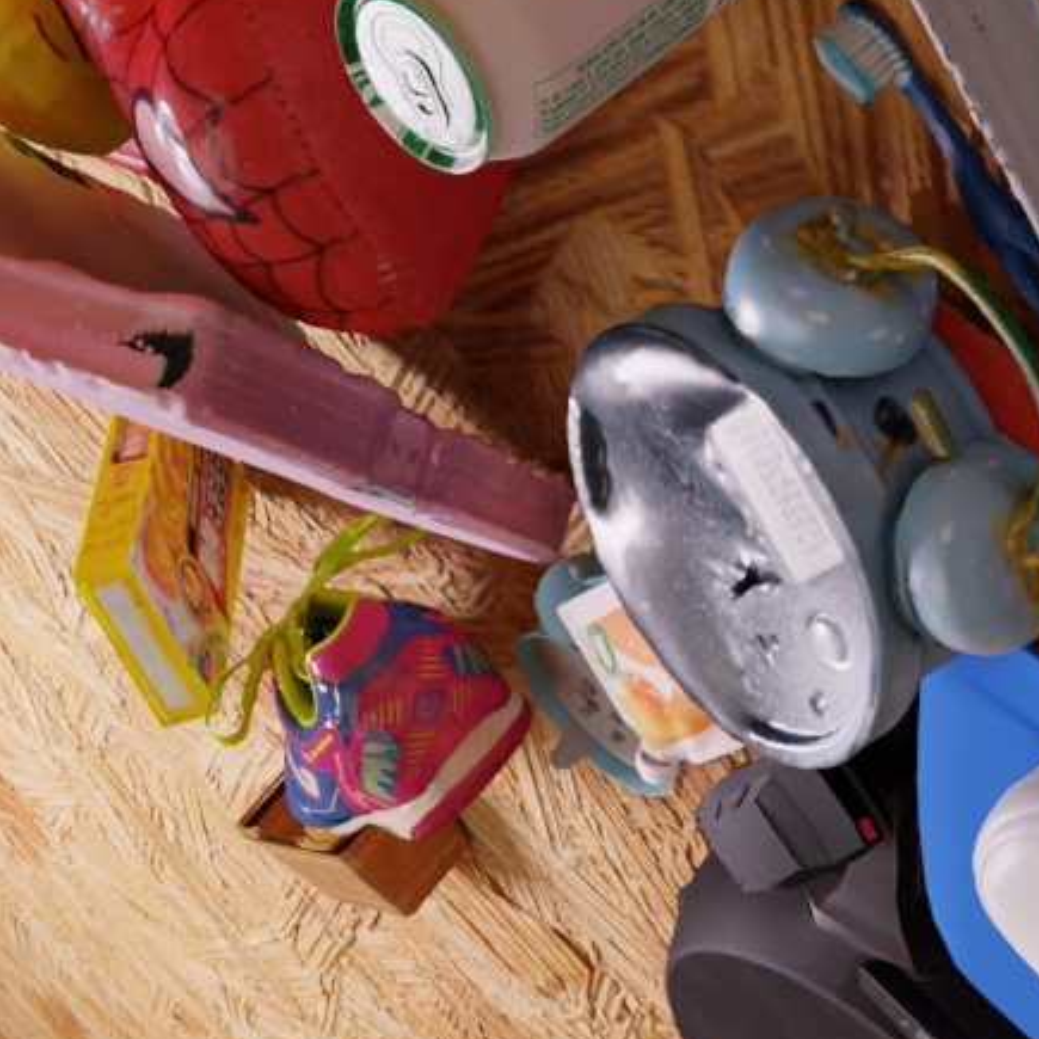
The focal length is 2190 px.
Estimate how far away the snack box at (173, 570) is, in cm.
85.4
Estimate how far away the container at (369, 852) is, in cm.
104.7
